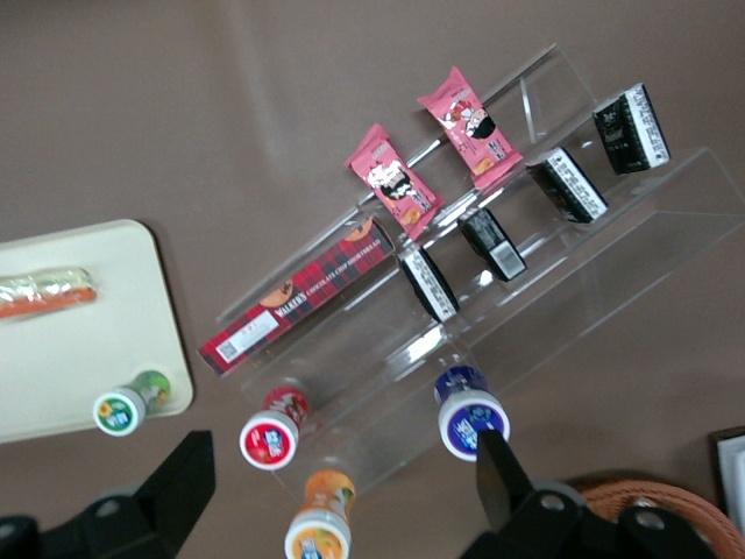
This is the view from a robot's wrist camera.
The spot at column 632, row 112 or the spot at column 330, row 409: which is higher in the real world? spot at column 632, row 112
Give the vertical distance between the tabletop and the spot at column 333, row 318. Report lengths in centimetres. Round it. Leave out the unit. 2
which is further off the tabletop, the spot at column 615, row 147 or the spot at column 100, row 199 spot at column 615, row 147
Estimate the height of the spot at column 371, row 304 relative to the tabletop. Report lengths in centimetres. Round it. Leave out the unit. 2
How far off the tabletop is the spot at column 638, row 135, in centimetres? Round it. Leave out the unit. 14
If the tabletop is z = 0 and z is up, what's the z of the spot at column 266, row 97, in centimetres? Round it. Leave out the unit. 0
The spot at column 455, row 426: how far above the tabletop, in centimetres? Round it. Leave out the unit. 23
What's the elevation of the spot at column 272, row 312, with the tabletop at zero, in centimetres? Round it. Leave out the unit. 11
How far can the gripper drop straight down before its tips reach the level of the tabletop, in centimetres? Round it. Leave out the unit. 42
